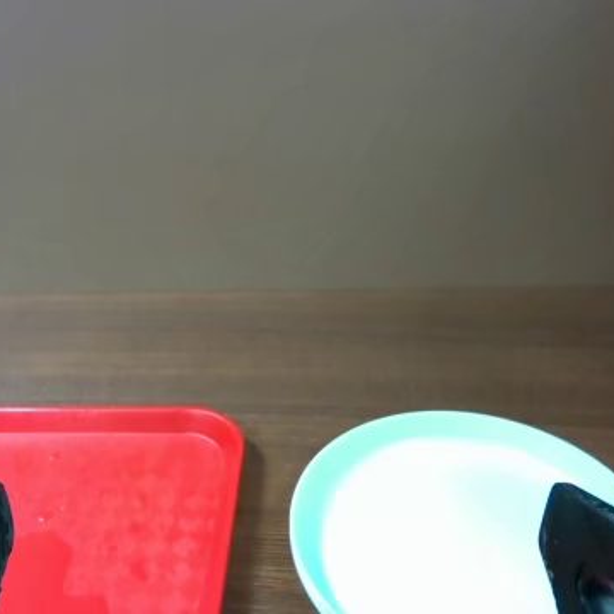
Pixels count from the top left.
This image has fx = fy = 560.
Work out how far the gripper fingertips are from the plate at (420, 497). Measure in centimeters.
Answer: 26.8 centimeters.
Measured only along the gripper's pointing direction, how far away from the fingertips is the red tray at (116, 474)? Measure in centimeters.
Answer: 21.3 centimeters.
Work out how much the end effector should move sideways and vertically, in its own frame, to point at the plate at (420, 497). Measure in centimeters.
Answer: Right: 8.6 centimeters, down: 17.4 centimeters.
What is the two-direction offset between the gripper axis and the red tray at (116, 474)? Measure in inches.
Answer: Left: 4.2 inches, down: 7.2 inches.
